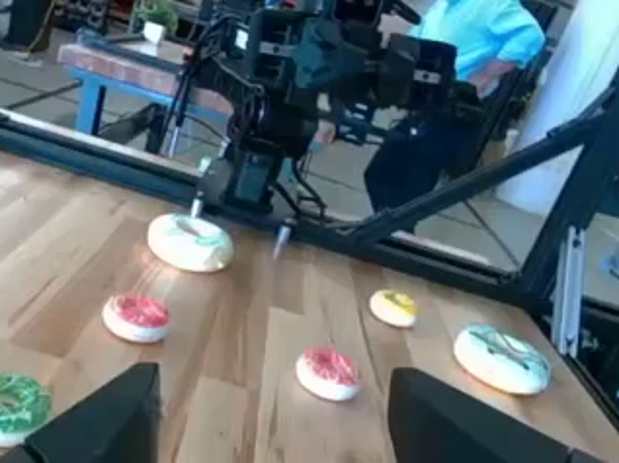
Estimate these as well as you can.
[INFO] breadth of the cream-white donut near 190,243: 8.3 centimeters.
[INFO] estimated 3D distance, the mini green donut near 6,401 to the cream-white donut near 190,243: 29.7 centimeters.
